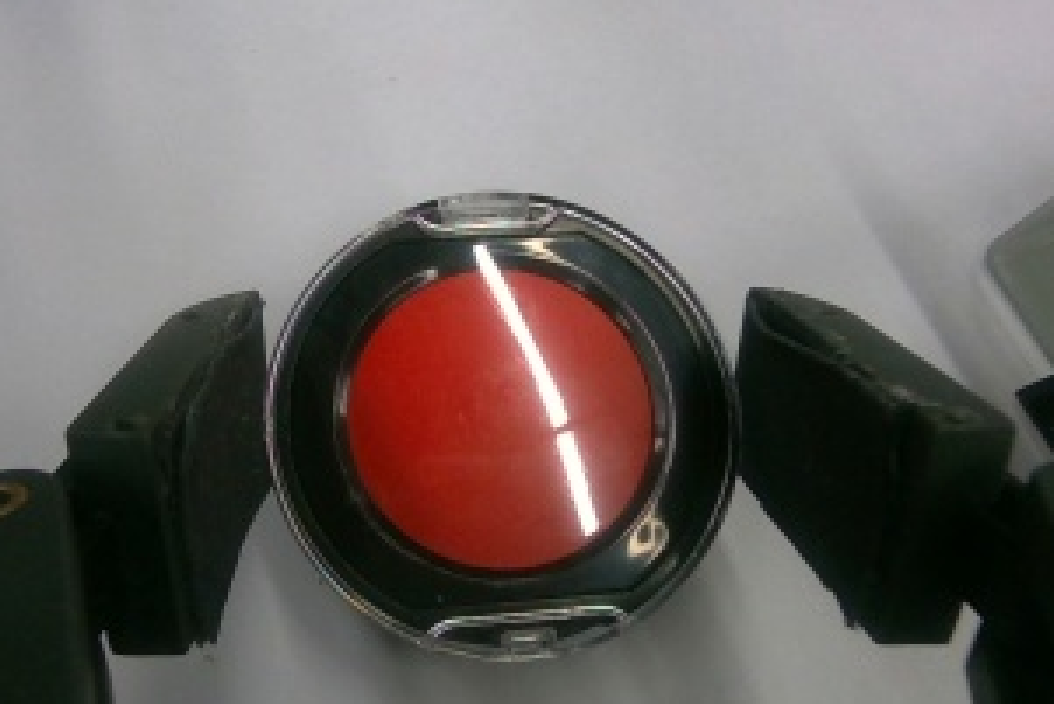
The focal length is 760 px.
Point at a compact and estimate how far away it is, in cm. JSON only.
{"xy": [502, 404], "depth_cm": 8.8}
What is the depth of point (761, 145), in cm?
14.0
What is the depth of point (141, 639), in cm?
7.1
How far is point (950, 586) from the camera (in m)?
0.070
